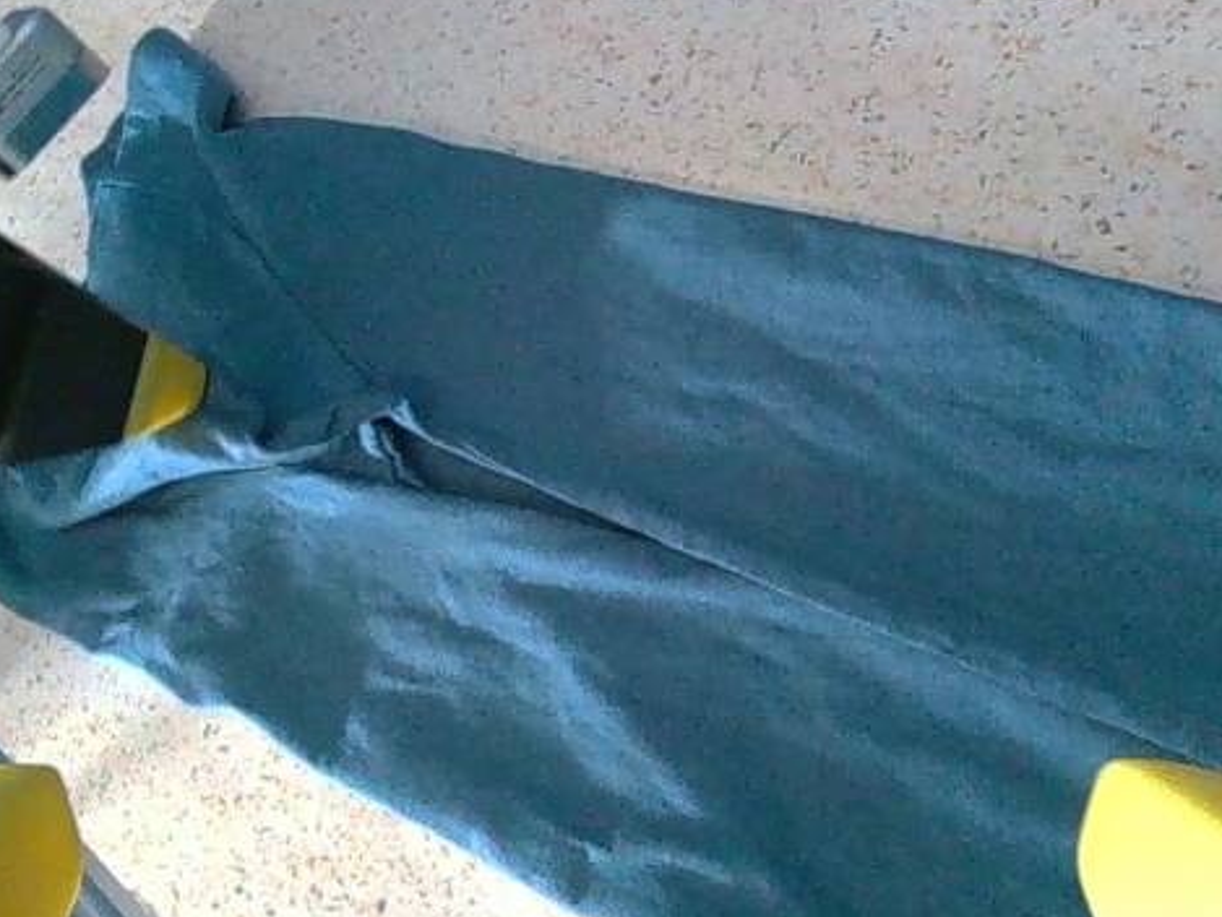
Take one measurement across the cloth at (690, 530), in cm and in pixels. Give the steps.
Real size ≈ 21.7 cm
Opposite edges: (596, 916), (769, 210)
Size in pixels = √((769 − 596)² + (916 − 210)²) = 727 px
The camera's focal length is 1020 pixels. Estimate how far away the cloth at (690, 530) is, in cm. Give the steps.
Distance from the camera = focal length × real size ÷ size in pixels = 1020 × 21.7 ÷ 727 = 30.4 cm
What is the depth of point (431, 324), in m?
0.374
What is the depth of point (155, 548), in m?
0.414
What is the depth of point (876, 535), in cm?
28.1
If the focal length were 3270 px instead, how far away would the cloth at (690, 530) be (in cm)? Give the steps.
Distance from the camera = focal length × real size ÷ size in pixels = 3270 × 21.7 ÷ 727 = 97.6 cm
